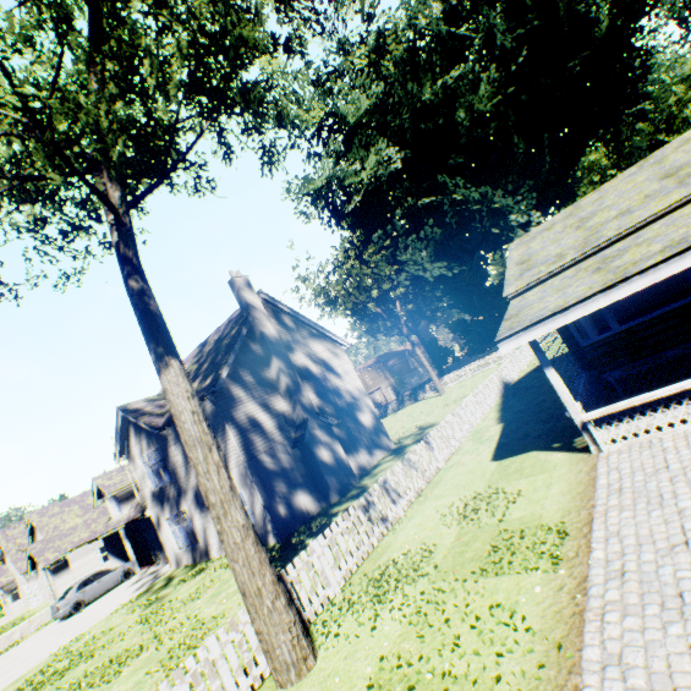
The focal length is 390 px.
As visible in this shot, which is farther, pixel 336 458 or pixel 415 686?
pixel 336 458

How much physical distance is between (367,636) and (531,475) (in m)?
5.79

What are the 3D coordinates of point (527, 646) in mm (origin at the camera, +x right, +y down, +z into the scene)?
(2303, 3831, 5127)

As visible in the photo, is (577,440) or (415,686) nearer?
(415,686)

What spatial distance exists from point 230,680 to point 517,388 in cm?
2011

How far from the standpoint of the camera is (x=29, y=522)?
113 ft

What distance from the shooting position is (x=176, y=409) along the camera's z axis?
25.0 feet

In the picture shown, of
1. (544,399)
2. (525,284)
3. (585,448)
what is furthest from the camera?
(544,399)

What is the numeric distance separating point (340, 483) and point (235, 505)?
39.9 feet

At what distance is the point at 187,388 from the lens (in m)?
7.85

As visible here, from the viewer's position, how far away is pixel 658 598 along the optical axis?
5.00 meters

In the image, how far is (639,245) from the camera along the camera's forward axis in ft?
32.5

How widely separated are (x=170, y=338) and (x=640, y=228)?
12641mm

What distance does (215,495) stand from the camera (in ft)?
23.9

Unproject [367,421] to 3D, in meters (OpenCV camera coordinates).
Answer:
(1.24, 4.52, 23.52)

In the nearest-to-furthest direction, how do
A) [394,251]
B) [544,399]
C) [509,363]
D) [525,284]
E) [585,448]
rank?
[585,448] < [525,284] < [544,399] < [509,363] < [394,251]

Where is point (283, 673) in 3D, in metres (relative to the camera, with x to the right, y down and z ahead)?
(-1.10, 5.66, 6.75)

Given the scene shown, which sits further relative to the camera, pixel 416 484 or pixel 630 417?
pixel 416 484

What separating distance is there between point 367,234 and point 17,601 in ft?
188

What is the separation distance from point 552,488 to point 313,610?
594 centimetres

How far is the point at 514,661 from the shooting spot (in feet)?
16.7

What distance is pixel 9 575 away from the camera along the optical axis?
140 ft

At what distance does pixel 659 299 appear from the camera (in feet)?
66.1
